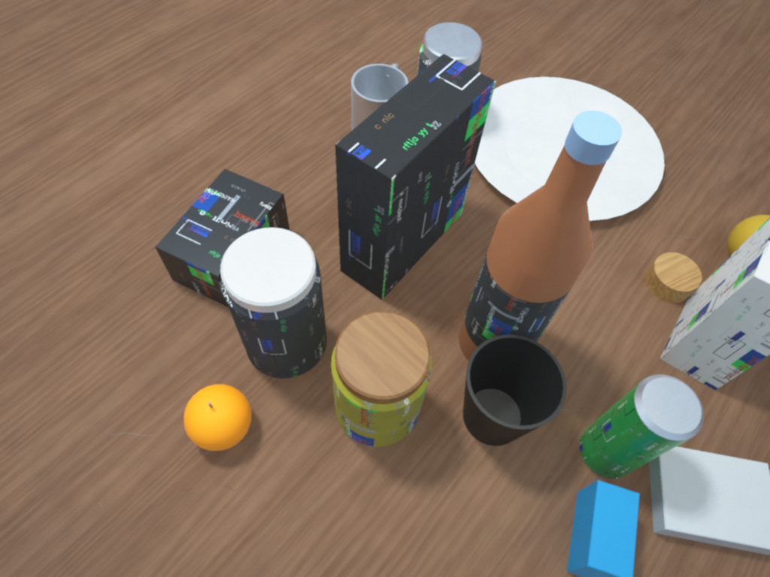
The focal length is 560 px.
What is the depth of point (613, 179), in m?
0.724
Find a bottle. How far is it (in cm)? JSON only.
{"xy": [541, 242], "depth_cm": 40.8}
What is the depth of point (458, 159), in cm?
56.1
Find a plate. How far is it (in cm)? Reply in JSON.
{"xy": [541, 134], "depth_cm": 76.2}
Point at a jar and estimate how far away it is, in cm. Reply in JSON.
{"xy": [276, 300], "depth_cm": 44.3}
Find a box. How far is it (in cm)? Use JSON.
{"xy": [711, 499], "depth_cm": 50.5}
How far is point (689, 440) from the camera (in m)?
0.556
